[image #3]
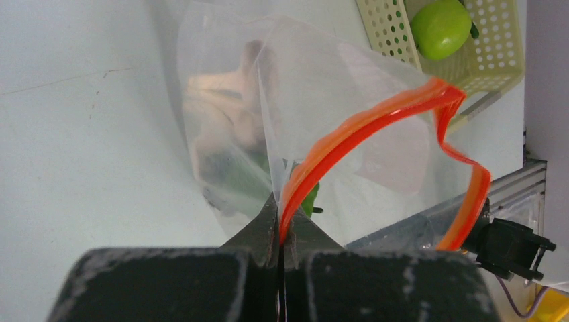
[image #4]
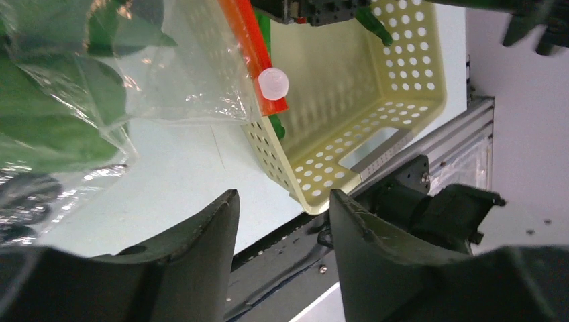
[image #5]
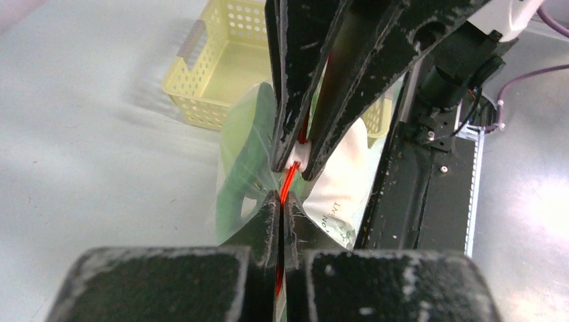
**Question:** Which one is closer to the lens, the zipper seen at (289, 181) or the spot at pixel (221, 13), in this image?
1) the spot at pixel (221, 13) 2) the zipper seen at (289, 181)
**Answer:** 2

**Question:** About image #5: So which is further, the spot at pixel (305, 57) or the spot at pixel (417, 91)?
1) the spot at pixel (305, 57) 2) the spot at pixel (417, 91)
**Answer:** 2

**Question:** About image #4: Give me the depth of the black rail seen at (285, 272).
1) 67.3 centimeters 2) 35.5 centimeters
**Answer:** 2

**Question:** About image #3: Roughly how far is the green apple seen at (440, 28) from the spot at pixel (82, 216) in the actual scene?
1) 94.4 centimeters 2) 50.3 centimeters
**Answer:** 2

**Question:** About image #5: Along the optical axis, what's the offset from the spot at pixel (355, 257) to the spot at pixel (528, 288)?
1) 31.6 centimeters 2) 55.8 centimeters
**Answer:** 1

